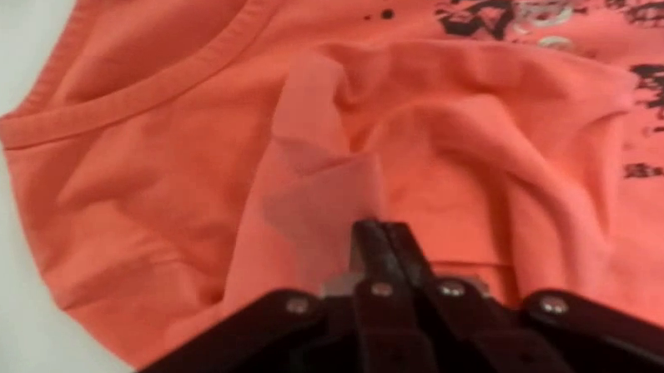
* **depth of the surface at (276, 15):** 26.9 cm.
* **range to the surface at (637, 179):** 26.9 cm.
* **viewer distance to the surface at (62, 153):** 26.2 cm.
* **the surface at (241, 32) z distance from camera:** 26.8 cm.
* **3D distance between the surface at (93, 203) and the surface at (276, 15):** 11.7 cm.
* **the surface at (216, 159) depth value:** 26.6 cm.
* **range to the surface at (93, 203):** 26.4 cm.
* **the surface at (128, 256) z distance from camera:** 25.9 cm.
